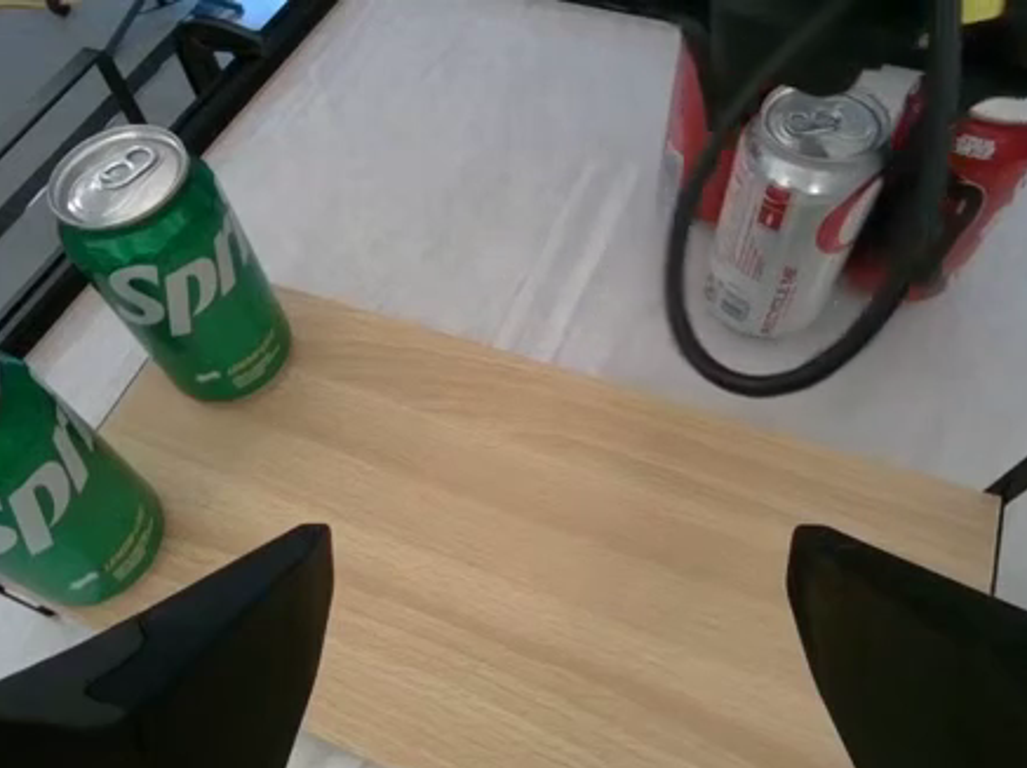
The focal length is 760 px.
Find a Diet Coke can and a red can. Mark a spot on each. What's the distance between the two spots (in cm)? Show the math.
Diet Coke can: pixel (804, 174), depth ≈ 32.5 cm
Red can: pixel (1009, 130), depth ≈ 33.3 cm
Difference across the image ≈ 9.8 cm
Depth difference = 33.3 − 32.5 = 0.8 cm
Straight-line distance = √(difference across the image² + depth difference²) = √(9.8² + 0.8²) = 9.8 cm
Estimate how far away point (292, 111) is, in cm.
57.7
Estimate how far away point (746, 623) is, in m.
0.307
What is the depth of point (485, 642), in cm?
31.2
